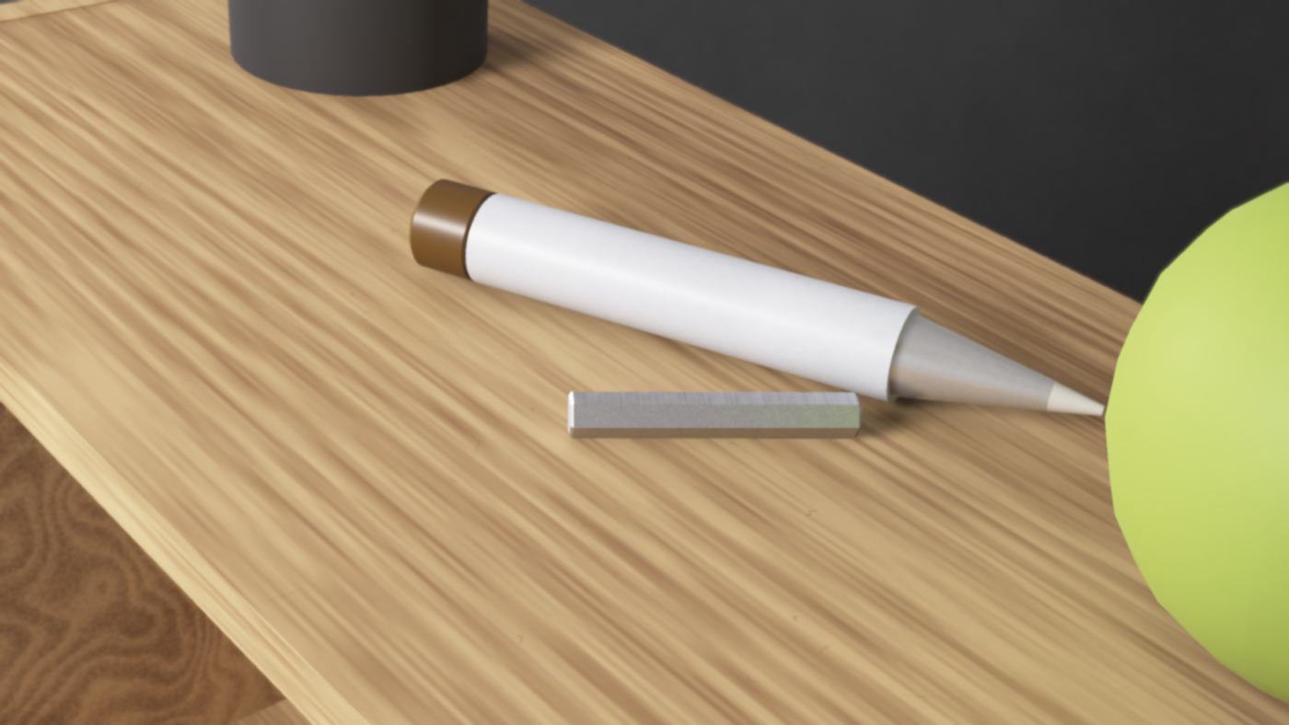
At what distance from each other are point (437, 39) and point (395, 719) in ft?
0.696

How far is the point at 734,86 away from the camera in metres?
0.936

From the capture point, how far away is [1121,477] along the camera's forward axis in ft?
0.773

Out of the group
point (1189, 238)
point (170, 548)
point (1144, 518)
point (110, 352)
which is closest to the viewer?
point (1144, 518)

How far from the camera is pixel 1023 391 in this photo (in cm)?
29.3

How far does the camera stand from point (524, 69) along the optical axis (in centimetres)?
42.6

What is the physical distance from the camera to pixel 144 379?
0.298 m

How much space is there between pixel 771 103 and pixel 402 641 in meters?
0.712

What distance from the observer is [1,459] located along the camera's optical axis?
48.3 centimetres

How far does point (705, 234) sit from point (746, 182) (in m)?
0.027

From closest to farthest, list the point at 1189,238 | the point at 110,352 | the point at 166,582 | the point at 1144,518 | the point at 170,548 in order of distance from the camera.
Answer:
the point at 1144,518, the point at 170,548, the point at 110,352, the point at 166,582, the point at 1189,238

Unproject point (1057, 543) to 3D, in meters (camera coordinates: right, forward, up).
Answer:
(0.062, 0.274, -0.027)

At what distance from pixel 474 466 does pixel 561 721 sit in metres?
0.059

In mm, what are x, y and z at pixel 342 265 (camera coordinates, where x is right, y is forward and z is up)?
(-56, 337, 18)

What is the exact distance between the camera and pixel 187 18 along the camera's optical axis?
0.441m

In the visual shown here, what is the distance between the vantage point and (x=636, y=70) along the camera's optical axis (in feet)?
1.411

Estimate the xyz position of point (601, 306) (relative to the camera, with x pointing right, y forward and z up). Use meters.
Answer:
(-0.007, 0.317, 0.010)

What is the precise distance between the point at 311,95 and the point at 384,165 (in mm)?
40

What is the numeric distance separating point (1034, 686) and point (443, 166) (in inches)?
7.17

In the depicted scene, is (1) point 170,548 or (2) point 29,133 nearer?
(1) point 170,548

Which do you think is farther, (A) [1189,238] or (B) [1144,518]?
(A) [1189,238]

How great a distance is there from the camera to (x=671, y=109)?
41.0 centimetres

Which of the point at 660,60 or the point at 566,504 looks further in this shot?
the point at 660,60
